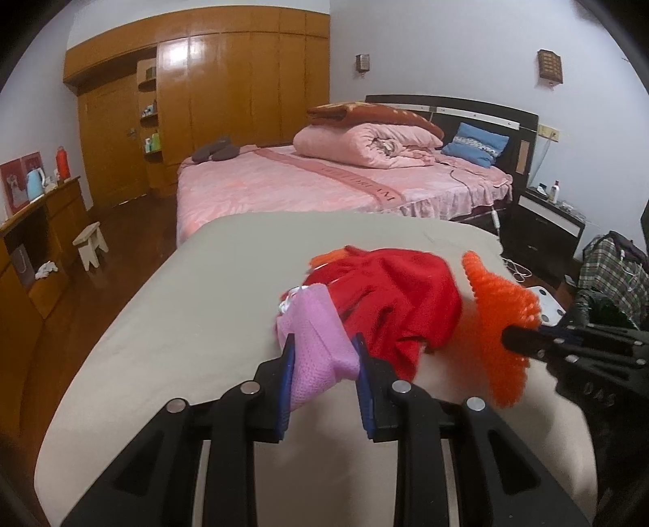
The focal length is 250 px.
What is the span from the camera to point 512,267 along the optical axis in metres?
1.206

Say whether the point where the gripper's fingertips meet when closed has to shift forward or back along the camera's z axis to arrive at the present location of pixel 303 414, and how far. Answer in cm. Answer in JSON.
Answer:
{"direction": "forward", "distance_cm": 3.5}

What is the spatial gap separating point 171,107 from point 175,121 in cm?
19.0

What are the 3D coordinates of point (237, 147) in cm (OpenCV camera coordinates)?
(-63.6, -94.3, 156.0)

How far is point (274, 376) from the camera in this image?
0.273 ft

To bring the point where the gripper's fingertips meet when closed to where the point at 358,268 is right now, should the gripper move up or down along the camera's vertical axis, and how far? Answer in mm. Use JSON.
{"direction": "up", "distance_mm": 41}

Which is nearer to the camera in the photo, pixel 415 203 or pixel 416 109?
pixel 415 203

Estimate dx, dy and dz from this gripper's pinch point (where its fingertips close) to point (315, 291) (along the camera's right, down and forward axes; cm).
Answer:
(-0.5, -2.6, 1.0)

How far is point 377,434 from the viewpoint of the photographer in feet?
0.206

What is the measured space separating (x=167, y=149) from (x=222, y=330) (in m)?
3.029

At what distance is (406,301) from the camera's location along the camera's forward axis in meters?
0.181

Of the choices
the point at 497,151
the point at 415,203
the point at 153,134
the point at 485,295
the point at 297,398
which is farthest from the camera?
the point at 153,134

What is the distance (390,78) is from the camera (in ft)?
6.271

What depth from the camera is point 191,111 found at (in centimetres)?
209.0

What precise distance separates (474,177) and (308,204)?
3.634 feet

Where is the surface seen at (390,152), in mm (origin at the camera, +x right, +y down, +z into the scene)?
(325, -610, 1082)

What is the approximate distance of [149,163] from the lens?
228.6cm

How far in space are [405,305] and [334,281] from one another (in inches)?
2.45

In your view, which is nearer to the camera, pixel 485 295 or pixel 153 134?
pixel 485 295

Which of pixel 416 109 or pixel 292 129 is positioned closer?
pixel 416 109

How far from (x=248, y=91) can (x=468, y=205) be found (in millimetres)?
2790

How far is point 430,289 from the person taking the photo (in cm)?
18.5

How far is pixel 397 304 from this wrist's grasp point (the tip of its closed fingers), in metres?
0.076

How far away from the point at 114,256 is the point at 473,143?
2765 millimetres

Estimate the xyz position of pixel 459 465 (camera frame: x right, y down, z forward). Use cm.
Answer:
(4.0, 5.6, 4.9)

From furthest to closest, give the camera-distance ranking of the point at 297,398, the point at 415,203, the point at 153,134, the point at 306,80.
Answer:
the point at 306,80
the point at 153,134
the point at 415,203
the point at 297,398

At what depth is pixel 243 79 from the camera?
85.33 inches
